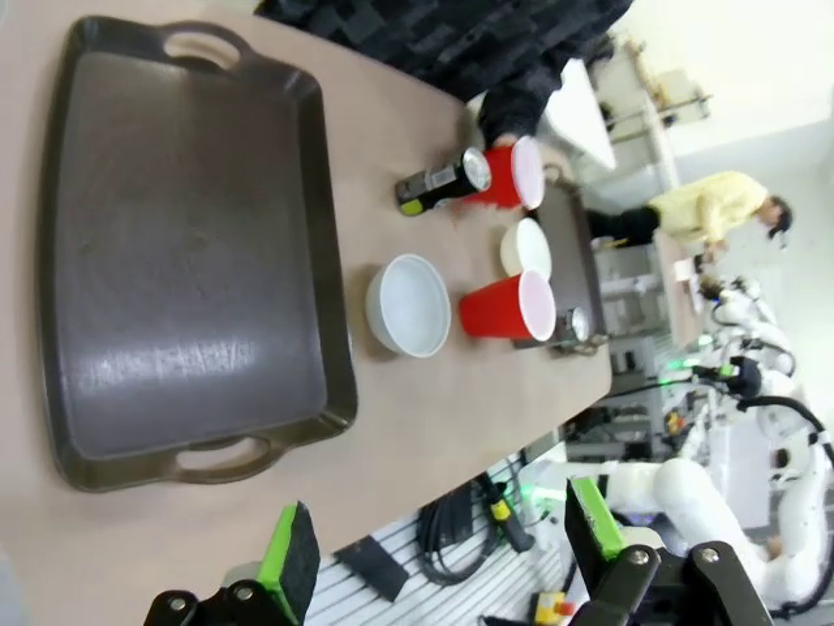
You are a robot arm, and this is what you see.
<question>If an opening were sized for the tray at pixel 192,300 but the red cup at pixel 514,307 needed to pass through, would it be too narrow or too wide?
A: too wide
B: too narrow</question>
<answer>A</answer>
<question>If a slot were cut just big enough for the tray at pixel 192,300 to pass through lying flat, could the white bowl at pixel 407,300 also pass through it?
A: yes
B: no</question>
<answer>A</answer>
